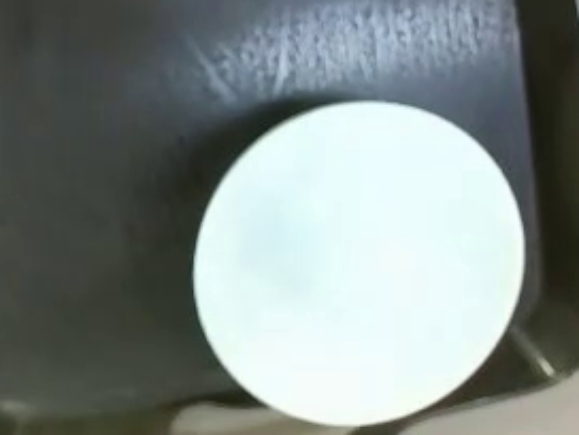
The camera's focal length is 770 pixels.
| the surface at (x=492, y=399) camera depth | 32.1 cm |
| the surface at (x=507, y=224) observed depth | 25.5 cm |
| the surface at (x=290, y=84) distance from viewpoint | 28.4 cm |
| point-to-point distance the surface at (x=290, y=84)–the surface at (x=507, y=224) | 9.5 cm |
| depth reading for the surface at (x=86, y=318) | 29.7 cm |
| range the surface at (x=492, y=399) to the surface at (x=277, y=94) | 15.9 cm |
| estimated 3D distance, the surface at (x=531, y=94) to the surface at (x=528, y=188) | 4.0 cm |
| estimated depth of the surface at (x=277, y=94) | 28.4 cm |
